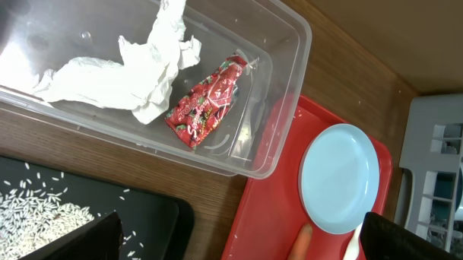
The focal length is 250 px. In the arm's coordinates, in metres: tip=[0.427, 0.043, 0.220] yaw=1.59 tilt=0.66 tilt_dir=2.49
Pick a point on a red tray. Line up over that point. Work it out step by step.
Red tray: pixel (271, 217)
Where the gripper would land: (160, 172)
Offset right in the image: about 0.161 m
Offset up in the image: about -0.073 m
Image right, in the arm's axes = (cos(yaw), sin(yaw)) = (cos(1.59), sin(1.59)) = (-0.019, 1.000)
Image up, in the arm's axes = (-sin(yaw), cos(yaw)) = (-1.000, -0.019)
Move = offset right * image right + offset up * image up = 0.161 * (-0.019, 1.000) + (-0.073) * (-1.000, -0.019) = (0.070, 0.162) m
Goal = tip + move = (0.427, 0.043) + (0.070, 0.162) = (0.497, 0.205) m
Distance to move = sqrt(0.070^2 + 0.162^2) = 0.176 m
Lined up before moving (within 0.02 m)? 0.176 >= 0.02, so no
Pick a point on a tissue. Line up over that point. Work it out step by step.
Tissue: pixel (102, 83)
Where the gripper would land: (160, 172)
Offset right in the image: about -0.064 m
Offset up in the image: about 0.094 m
Image right, in the arm's axes = (cos(yaw), sin(yaw)) = (cos(1.59), sin(1.59)) = (-0.019, 1.000)
Image up, in the arm's axes = (-sin(yaw), cos(yaw)) = (-1.000, -0.019)
Move = offset right * image right + offset up * image up = -0.064 * (-0.019, 1.000) + 0.094 * (-1.000, -0.019) = (-0.093, -0.066) m
Goal = tip + move = (0.427, 0.043) + (-0.093, -0.066) = (0.334, -0.023) m
Distance to move = sqrt((-0.093)^2 + (-0.066)^2) = 0.114 m
Lined up before moving (within 0.02 m)? 0.114 >= 0.02, so no
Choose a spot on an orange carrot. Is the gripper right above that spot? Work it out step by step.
Orange carrot: pixel (299, 253)
Where the gripper would land: (160, 172)
Offset right in the image: about 0.209 m
Offset up in the image: about -0.131 m
Image right, in the arm's axes = (cos(yaw), sin(yaw)) = (cos(1.59), sin(1.59)) = (-0.019, 1.000)
Image up, in the arm's axes = (-sin(yaw), cos(yaw)) = (-1.000, -0.019)
Move = offset right * image right + offset up * image up = 0.209 * (-0.019, 1.000) + (-0.131) * (-1.000, -0.019) = (0.127, 0.211) m
Goal = tip + move = (0.427, 0.043) + (0.127, 0.211) = (0.554, 0.254) m
Distance to move = sqrt(0.127^2 + 0.211^2) = 0.246 m
Lined up (within 0.02 m)? 0.246 >= 0.02, so no
